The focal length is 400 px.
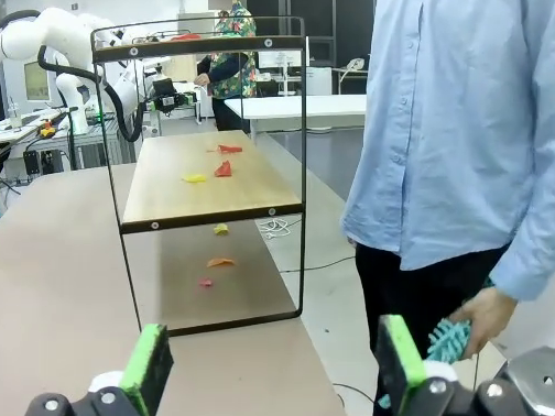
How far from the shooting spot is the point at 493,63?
0.408m

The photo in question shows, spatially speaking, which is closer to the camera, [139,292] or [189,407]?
[189,407]

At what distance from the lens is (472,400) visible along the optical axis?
0.289 ft

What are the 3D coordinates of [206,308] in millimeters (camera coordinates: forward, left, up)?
(521, 94, -135)

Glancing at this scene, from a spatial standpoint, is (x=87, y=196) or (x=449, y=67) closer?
(x=449, y=67)

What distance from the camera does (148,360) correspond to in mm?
116

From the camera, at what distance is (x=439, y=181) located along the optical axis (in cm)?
51.1

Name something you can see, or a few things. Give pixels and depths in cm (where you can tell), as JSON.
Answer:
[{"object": "teal brush", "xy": [447, 338]}, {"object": "shelf", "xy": [200, 182], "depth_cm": 50.2}]

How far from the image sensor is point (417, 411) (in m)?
0.084

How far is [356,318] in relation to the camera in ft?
5.693

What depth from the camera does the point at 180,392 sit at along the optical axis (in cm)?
38.6

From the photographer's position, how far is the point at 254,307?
519 mm

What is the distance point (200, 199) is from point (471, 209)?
1.134ft

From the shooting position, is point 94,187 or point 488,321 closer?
point 488,321

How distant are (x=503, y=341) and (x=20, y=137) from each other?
9.017 ft

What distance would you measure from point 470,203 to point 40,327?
0.617 m

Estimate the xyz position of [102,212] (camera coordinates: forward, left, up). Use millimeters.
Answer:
(858, 397, -11)

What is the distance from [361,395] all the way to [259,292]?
40.28 inches
